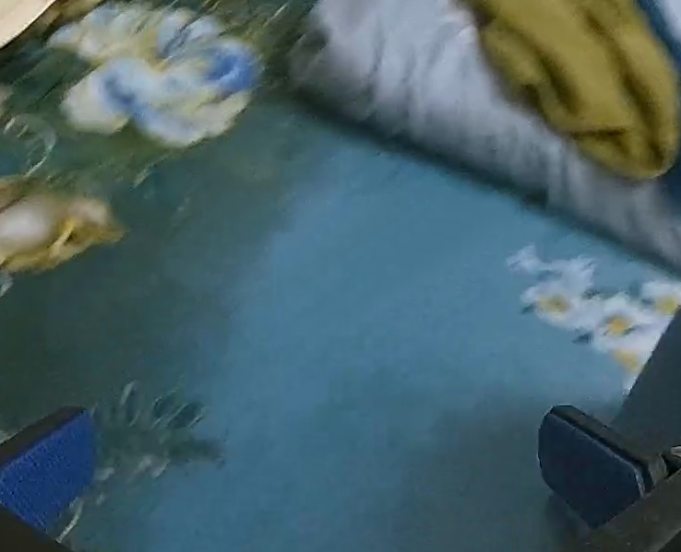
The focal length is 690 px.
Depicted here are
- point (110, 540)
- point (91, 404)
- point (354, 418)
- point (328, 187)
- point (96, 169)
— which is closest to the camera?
point (110, 540)

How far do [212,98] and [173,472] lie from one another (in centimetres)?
34.1

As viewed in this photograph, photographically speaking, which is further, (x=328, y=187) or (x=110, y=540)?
(x=328, y=187)

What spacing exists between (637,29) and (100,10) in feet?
1.90

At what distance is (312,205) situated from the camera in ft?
1.80

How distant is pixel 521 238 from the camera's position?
1.964 feet

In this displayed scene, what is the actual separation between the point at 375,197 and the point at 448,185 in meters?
0.08

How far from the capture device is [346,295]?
0.51 meters

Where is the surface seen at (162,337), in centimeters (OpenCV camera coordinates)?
(-11.6, 4.1, 44.0)

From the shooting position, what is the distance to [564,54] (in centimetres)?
60.2

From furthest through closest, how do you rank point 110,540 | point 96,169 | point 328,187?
1. point 328,187
2. point 96,169
3. point 110,540

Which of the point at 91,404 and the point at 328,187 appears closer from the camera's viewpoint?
the point at 91,404

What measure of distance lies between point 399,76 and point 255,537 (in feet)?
1.28

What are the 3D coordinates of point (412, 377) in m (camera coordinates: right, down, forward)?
(0.051, 0.071, 0.479)

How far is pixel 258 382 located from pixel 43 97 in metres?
0.31

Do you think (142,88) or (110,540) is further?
(142,88)

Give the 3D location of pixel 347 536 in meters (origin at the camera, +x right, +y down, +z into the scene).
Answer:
(0.005, 0.157, 0.395)

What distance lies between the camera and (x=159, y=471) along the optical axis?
0.39 meters

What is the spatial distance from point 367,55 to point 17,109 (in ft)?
0.98

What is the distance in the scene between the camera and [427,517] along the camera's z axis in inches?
16.40

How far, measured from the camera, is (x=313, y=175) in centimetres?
56.8

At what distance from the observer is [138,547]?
35.3 centimetres

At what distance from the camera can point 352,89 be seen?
577 mm
